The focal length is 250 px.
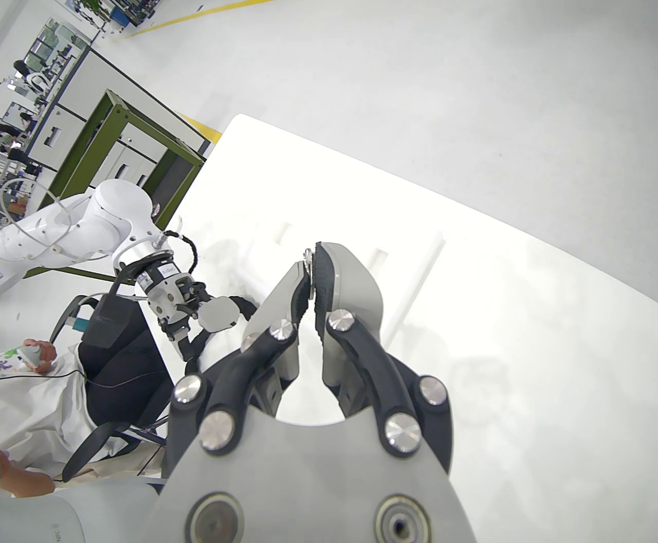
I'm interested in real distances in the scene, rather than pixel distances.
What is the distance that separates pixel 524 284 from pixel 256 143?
57.7cm

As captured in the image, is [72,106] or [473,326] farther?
[72,106]

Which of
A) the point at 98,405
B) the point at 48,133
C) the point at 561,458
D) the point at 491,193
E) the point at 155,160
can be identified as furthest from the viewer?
the point at 155,160

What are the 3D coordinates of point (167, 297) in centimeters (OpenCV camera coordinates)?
(-20.6, 4.7, 34.1)

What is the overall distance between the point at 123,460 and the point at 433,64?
2.04m

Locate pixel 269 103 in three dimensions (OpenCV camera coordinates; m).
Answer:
(-0.324, -1.136, 1.700)

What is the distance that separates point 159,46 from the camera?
12.184 ft

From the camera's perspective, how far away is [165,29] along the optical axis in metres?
3.92

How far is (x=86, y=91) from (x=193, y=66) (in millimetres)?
1808

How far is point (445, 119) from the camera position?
100.9 centimetres

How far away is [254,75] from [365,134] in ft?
4.40

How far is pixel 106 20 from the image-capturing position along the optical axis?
4.32 metres

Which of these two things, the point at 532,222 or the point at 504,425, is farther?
the point at 532,222

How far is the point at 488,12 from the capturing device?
1030mm

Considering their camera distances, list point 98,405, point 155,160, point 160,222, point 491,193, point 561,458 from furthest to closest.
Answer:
point 155,160, point 160,222, point 491,193, point 98,405, point 561,458

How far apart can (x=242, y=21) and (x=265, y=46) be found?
0.83 meters

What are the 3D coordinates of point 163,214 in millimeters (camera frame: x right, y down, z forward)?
(-632, -204, 1014)

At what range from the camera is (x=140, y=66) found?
386.6 cm

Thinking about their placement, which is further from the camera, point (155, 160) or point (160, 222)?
point (155, 160)

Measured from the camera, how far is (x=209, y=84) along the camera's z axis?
228.4 cm

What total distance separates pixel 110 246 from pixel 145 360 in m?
0.50

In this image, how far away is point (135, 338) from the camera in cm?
77.5

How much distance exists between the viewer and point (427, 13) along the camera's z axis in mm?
1211
